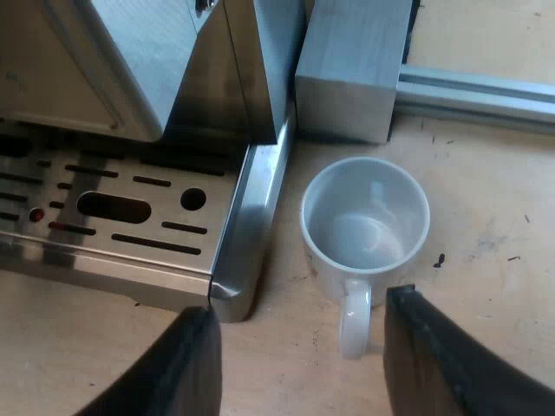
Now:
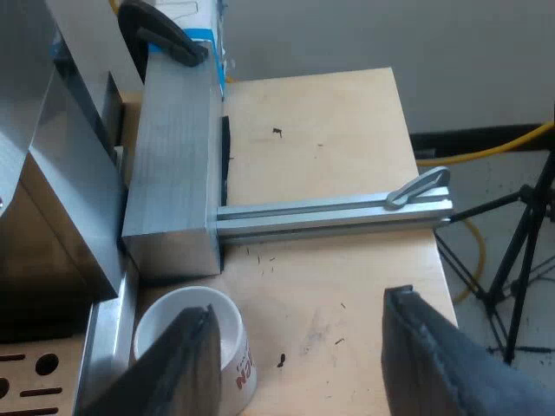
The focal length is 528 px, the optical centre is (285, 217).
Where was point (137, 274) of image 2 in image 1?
[295, 123]
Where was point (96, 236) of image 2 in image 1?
[274, 67]
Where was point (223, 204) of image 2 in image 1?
[403, 61]
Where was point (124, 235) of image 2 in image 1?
[298, 74]
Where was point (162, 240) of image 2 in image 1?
[337, 90]
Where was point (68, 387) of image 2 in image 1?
[213, 230]
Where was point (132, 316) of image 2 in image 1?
[283, 169]
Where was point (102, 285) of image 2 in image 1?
[266, 126]
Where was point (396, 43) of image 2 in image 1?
out of view
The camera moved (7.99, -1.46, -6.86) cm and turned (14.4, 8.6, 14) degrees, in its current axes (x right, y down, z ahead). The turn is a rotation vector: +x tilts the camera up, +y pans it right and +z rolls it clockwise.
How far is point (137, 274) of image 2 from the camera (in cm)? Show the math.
In image 1: (295, 123)
Lens distortion: small
With the camera's turn undone = (295, 123) rotated by (-14.4, -8.6, -14) degrees = (209, 266)
Disparity in x = 209 − 137 = 72 px
Pixels from centre = 209 − 285 = -76 px
Depth = (focal length × move right − pixels from centre × move ahead) / disparity = (528 × 7.99 − (-76) × (-6.86)) / 72 = (4218.72 − 521.36) / 72 = 3697.36 / 72 = 51.4 cm
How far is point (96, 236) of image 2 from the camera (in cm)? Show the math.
In image 1: (274, 67)
Lens distortion: small
With the camera's turn undone = (274, 67) rotated by (-14.4, -8.6, -14) degrees = (177, 218)
Disparity in x = 177 − 96 = 81 px
Pixels from centre = 177 − 285 = -108 px
Depth = (focal length × move right − pixels from centre × move ahead) / disparity = (528 × 7.99 − (-108) × (-6.86)) / 81 = (4218.72 − 740.88) / 81 = 3477.84 / 81 = 42.9 cm
